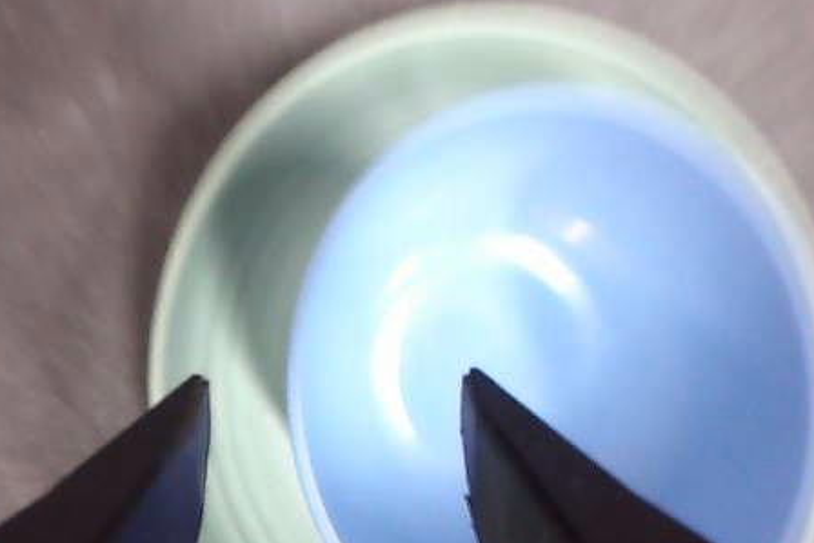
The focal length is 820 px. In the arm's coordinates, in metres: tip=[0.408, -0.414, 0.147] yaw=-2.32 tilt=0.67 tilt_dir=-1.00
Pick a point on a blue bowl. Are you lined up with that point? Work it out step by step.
Blue bowl: pixel (556, 238)
Spot straight below the gripper: (269, 417)
Gap right in the image: about 0.087 m
Gap up in the image: about 0.052 m
Image right, in the arm's axes = (cos(yaw), sin(yaw)) = (cos(-2.32), sin(-2.32)) = (-0.681, -0.732)
Image up, in the arm's axes = (-sin(yaw), cos(yaw)) = (0.732, -0.681)
Move = gap right * image right + gap up * image up = 0.087 * (-0.681, -0.732) + 0.052 * (0.732, -0.681) = (-0.021, -0.099) m
Target = tip + move = (0.408, -0.414) + (-0.021, -0.099) = (0.387, -0.513) m
Length of the move = sqrt((-0.021)^2 + (-0.099)^2) = 0.101 m
Lined up (within 0.02 m)? 0.101 >= 0.02, so no
